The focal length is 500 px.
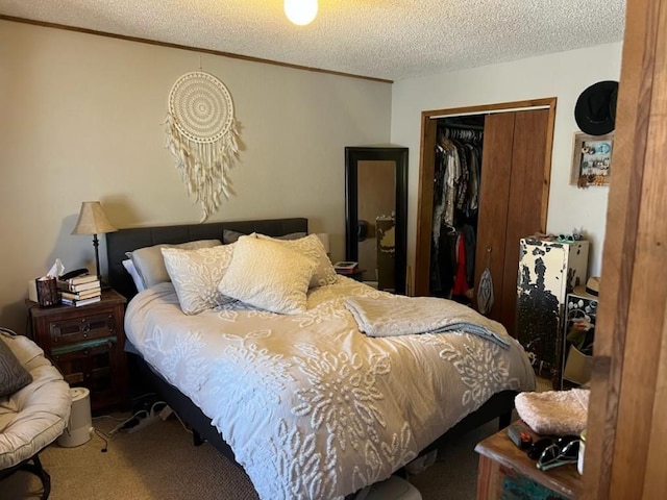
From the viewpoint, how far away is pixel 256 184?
394cm

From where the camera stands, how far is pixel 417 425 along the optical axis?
6.77ft

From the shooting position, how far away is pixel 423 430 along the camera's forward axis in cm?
209

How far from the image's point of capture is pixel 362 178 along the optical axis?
14.9 feet

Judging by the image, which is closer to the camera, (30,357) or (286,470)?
(286,470)

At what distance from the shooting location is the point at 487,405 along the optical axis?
2453mm

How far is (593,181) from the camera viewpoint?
3422 millimetres

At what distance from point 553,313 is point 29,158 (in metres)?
3.48

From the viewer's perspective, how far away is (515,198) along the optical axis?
159 inches

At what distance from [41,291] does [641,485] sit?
2904mm

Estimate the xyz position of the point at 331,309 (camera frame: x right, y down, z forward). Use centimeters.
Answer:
(-1, 33, 274)

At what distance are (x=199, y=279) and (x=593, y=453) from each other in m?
2.34

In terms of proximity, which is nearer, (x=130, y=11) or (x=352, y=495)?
(x=352, y=495)

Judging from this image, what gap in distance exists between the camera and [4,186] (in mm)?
2898

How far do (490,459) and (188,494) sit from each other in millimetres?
1570

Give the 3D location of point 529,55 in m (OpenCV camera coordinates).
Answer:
(1.43, -1.42, 3.64)

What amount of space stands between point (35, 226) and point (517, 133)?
3.48 m

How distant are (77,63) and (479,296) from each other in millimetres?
3511

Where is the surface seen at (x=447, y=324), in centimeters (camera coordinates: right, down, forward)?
(55, 36, 240)

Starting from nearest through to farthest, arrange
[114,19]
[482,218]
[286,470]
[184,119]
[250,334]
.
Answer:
[286,470] → [250,334] → [114,19] → [184,119] → [482,218]

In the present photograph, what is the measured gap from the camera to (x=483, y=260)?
14.3 feet

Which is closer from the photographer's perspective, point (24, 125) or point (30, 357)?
point (30, 357)

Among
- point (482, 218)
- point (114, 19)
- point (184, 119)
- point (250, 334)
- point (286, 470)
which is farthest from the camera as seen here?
point (482, 218)
